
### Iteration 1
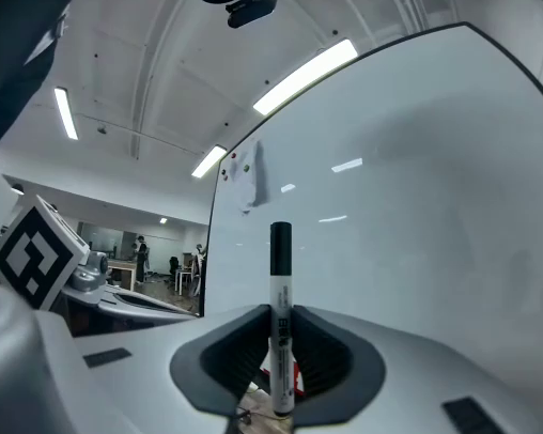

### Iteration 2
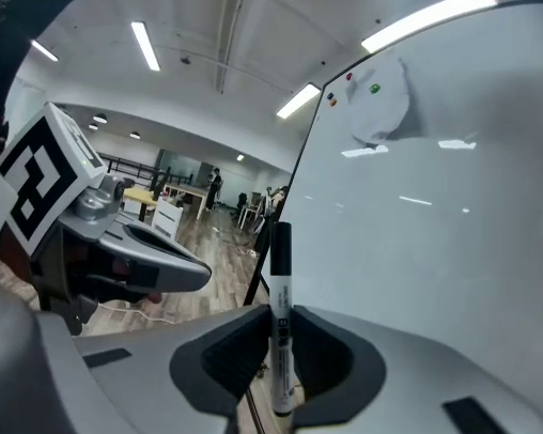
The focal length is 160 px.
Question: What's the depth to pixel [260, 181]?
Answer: Relative to the camera, pixel [260, 181] sits at a depth of 534.4 cm.

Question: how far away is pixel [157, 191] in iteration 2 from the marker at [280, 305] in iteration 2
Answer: A string stretched from the marker at [280, 305] in iteration 2 to pixel [157, 191] in iteration 2 would measure 215.2 cm.

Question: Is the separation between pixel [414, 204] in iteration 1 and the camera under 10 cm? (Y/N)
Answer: N

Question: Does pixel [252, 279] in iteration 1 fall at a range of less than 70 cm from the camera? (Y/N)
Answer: Y

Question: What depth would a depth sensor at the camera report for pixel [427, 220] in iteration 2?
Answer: From the lens, pixel [427, 220] in iteration 2 is about 17.7 cm away.

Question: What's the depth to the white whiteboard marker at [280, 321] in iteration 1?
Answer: Looking through the camera, the white whiteboard marker at [280, 321] in iteration 1 is about 10.1 cm away.

